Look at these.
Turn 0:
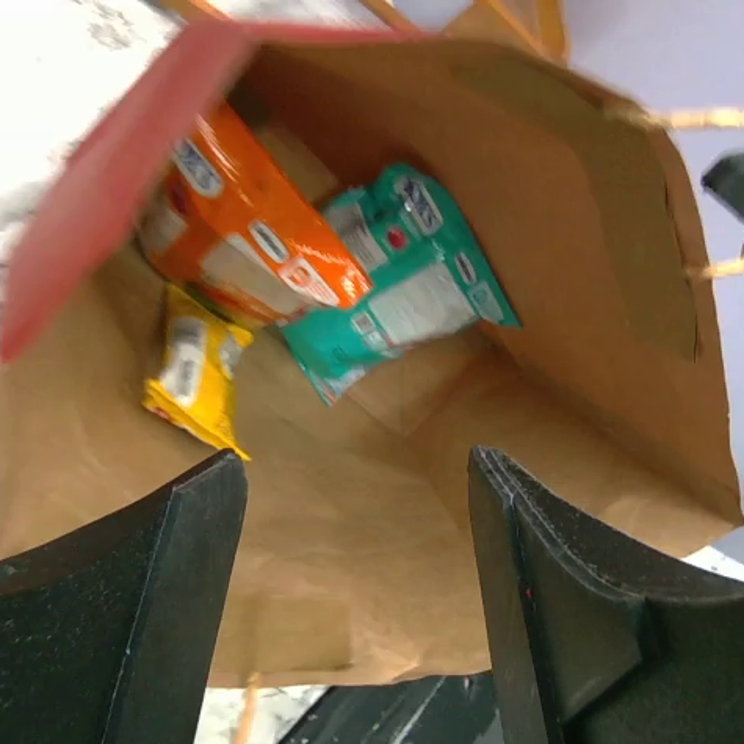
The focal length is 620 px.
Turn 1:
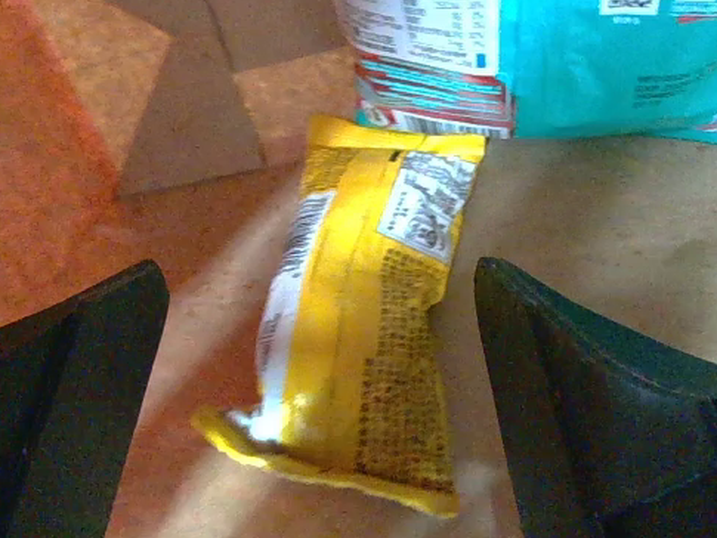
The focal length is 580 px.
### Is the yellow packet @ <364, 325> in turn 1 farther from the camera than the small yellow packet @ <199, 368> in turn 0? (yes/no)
no

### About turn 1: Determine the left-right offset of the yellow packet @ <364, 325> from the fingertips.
1.2 centimeters right

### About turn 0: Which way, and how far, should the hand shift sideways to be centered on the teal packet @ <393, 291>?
1.5 centimeters right

